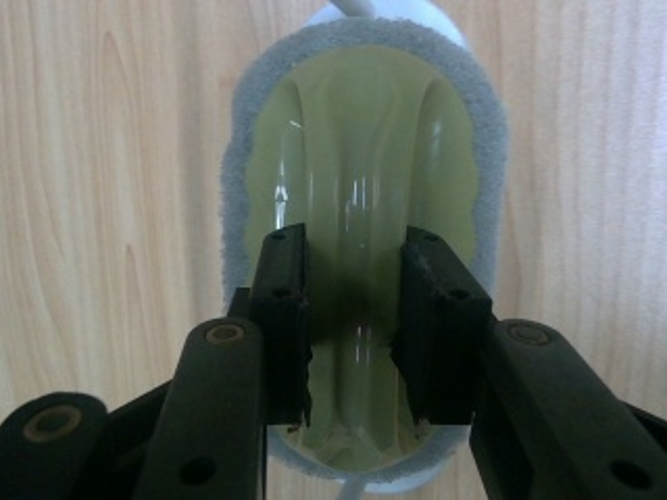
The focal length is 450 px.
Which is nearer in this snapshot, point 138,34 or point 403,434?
point 403,434

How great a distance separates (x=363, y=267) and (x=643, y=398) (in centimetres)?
12.3

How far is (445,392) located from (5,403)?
30.9cm

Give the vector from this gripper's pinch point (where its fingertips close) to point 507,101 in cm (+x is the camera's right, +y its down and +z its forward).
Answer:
(5.4, -5.7, 3.9)

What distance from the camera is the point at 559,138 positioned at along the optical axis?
150mm

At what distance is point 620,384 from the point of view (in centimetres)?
15.8

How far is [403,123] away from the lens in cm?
9.9

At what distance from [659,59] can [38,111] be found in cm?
26.1

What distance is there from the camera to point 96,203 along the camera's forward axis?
0.219 metres

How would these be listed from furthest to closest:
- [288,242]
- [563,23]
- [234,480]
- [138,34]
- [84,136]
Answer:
[84,136]
[138,34]
[563,23]
[288,242]
[234,480]

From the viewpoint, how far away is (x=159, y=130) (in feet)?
0.654

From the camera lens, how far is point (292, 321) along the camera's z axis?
0.076 m

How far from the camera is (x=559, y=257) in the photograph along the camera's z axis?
0.157 metres

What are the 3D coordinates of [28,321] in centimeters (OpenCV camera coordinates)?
(-17.8, 4.2, 25.3)

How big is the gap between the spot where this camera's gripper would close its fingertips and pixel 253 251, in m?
0.026

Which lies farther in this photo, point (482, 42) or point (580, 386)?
point (482, 42)

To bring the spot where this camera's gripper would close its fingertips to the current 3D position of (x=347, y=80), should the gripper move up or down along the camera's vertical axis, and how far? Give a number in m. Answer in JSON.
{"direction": "up", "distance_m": 0.044}

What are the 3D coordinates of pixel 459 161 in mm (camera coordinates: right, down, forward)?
(30, -21, 110)

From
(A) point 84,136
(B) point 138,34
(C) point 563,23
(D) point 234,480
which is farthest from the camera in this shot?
(A) point 84,136

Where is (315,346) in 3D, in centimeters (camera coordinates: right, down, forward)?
(-0.4, 2.1, 9.9)

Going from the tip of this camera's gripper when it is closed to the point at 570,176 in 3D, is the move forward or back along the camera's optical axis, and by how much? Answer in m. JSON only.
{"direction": "forward", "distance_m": 0.037}

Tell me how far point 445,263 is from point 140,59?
0.576ft

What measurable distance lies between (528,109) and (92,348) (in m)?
0.236

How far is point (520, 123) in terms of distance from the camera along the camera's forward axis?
153 mm

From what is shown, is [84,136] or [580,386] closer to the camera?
[580,386]

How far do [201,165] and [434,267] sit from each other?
0.139 metres

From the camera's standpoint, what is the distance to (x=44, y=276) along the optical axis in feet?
0.792
